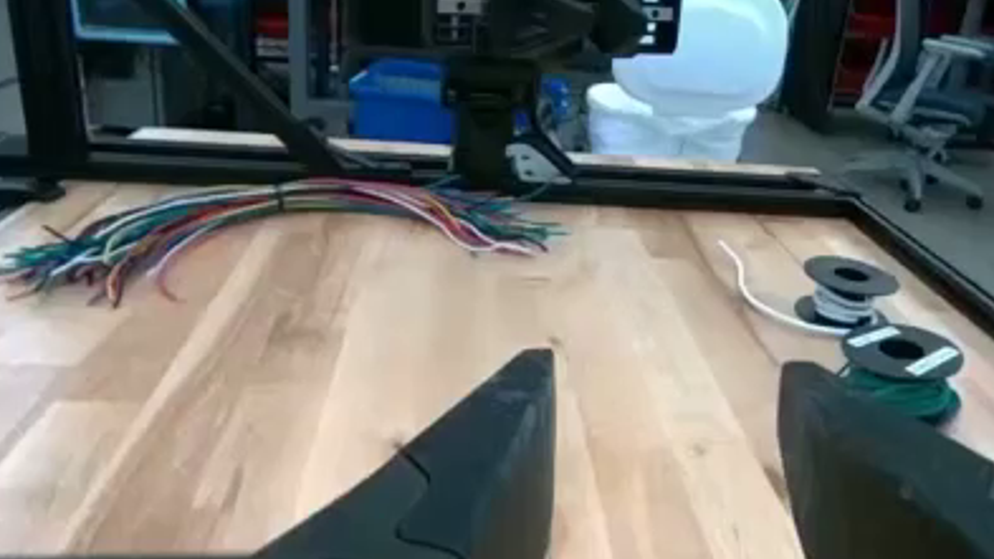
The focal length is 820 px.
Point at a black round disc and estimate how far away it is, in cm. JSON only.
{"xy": [886, 350], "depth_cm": 47.7}
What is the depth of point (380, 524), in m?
0.061
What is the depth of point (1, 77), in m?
3.782
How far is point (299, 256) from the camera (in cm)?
59.7
